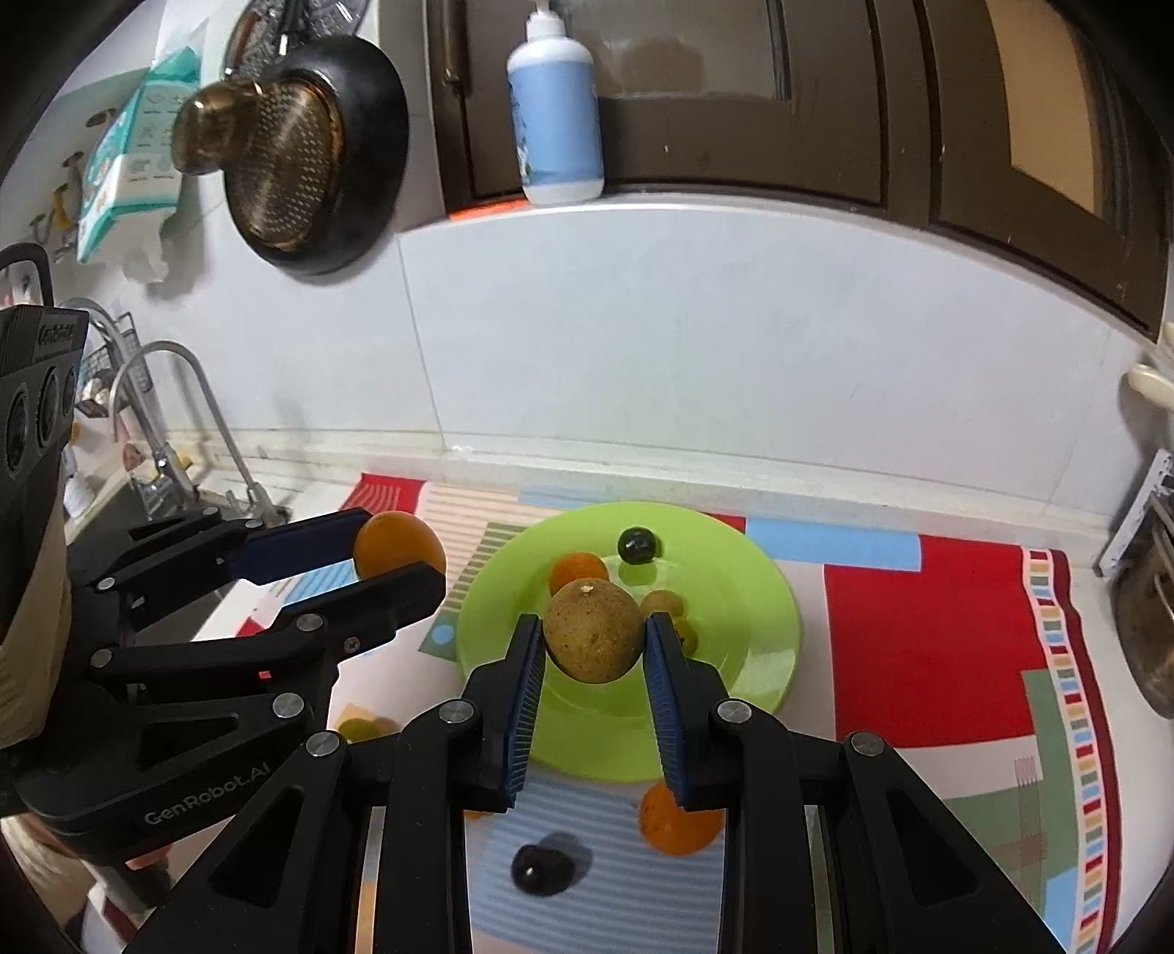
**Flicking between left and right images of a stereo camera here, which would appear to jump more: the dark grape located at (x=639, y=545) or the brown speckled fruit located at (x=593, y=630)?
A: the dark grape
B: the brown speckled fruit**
B

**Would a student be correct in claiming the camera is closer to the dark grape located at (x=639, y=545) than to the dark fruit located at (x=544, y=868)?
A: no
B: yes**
A

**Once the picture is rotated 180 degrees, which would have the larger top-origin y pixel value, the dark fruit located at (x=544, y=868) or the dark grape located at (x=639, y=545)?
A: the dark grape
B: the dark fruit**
A

